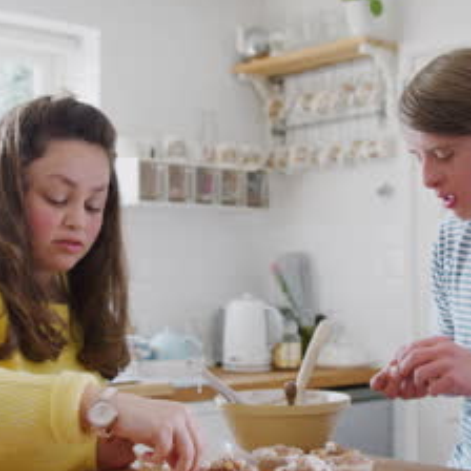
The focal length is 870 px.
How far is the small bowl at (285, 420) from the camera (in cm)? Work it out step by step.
Opposite edges: (220, 408), (350, 404)
Actual span parallel to the image plane: about 18.7 cm
Span in pixels = sqrt((350 - 220)^2 + (408 - 404)^2) = 130 px
Depth = focal length * actual span / span in pixels = 870 * 18.7 / 130 = 125.1 cm
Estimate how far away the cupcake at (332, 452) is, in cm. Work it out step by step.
Opposite edges: (309, 452), (355, 450)
Actual span parallel to the image plane: about 6.4 cm
Span in pixels = sqrt((355 - 309)^2 + (452 - 450)^2) = 46 px
Depth = focal length * actual span / span in pixels = 870 * 6.4 / 46 = 121.0 cm
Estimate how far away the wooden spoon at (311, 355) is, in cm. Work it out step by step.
Opposite edges: (329, 318), (294, 403)
Actual span parallel to the image plane: about 14.9 cm
Span in pixels = sqrt((329 - 294)^2 + (403 - 318)^2) = 92 px
Depth = focal length * actual span / span in pixels = 870 * 14.9 / 92 = 140.9 cm
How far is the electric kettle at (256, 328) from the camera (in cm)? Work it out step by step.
Opposite edges: (247, 294), (247, 371)
Actual span parallel to the image plane: about 29.1 cm
Span in pixels = 371 - 294 = 77 px
Depth = focal length * actual span / span in pixels = 870 * 29.1 / 77 = 328.8 cm
